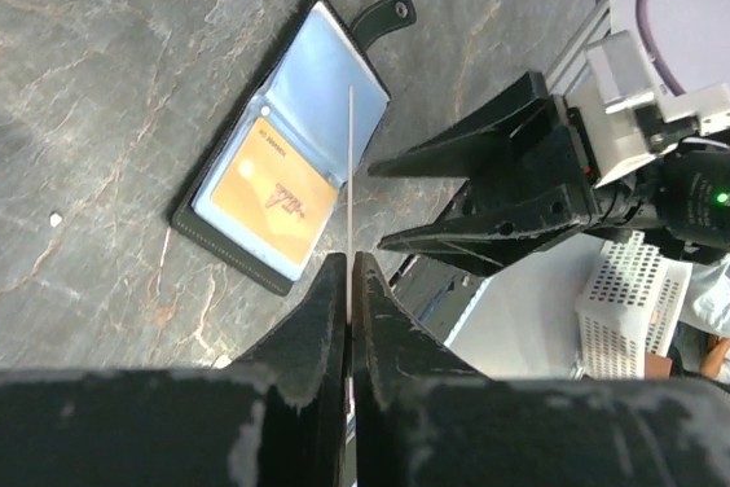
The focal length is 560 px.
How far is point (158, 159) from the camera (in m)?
0.269
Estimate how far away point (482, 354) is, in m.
0.610
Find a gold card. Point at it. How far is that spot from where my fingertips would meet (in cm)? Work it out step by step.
Where the fingertips would meet: pixel (349, 258), depth ≈ 14.9 cm
Gold card: pixel (273, 193), depth ≈ 32.0 cm
Ahead = object depth − fingertip depth = 32.0 − 14.9 = 17.1 cm
Right of the fingertips ≈ -4.6 cm
Down from the fingertips ≈ -1.6 cm
Distance = √(ahead² + right² + down²) = √(17.1² + (-4.6)² + (-1.6)²) = 17.8 cm
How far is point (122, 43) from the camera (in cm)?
24.5
